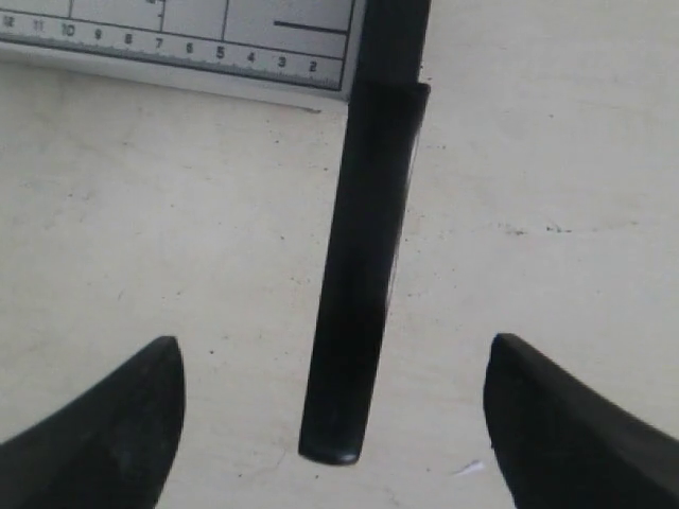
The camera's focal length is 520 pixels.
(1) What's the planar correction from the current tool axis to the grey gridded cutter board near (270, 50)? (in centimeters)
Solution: left 2.0 cm, up 6.8 cm
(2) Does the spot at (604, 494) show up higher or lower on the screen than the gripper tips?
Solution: lower
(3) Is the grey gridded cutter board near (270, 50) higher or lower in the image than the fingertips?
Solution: higher
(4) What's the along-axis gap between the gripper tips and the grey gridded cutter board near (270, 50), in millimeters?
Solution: approx. 79 mm
